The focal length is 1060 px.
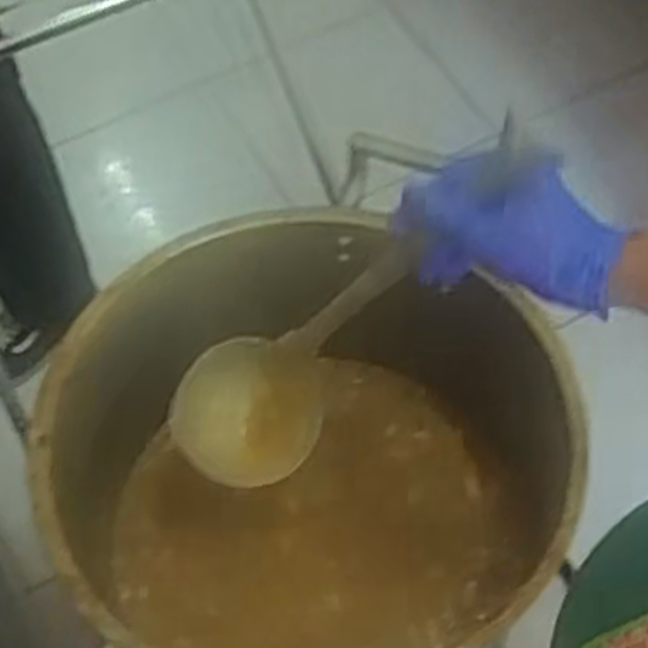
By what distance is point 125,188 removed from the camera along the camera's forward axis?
199.2 centimetres

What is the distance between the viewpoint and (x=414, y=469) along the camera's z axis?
99.0 cm

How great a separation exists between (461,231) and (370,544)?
420mm

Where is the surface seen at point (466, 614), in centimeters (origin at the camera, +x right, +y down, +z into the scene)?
(12.4, 25.2, 90.4)

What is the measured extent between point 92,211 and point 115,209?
0.140 ft

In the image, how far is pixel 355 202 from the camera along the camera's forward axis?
2.959 feet

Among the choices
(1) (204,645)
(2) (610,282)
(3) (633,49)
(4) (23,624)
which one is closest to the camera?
(2) (610,282)

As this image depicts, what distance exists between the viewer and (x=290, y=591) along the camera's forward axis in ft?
3.063

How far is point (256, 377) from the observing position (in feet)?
2.876

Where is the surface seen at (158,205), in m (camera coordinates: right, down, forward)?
(-0.313, -0.220, 2.034)

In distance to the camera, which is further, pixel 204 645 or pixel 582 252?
pixel 204 645

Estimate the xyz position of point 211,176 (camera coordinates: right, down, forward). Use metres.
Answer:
(-0.214, -0.274, 2.035)

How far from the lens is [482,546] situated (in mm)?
945

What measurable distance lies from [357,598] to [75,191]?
1.263 metres

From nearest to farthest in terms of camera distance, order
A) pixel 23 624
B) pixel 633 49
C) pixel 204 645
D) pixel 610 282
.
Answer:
1. pixel 610 282
2. pixel 204 645
3. pixel 23 624
4. pixel 633 49

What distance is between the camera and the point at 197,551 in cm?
94.4

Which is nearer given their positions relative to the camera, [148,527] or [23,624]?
[148,527]

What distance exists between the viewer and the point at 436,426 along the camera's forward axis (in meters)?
1.023

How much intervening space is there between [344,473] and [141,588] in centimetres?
21.8

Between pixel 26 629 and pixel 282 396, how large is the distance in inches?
29.89

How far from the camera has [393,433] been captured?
1013 mm

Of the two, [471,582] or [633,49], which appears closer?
[471,582]

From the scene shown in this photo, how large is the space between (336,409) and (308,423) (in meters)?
0.136
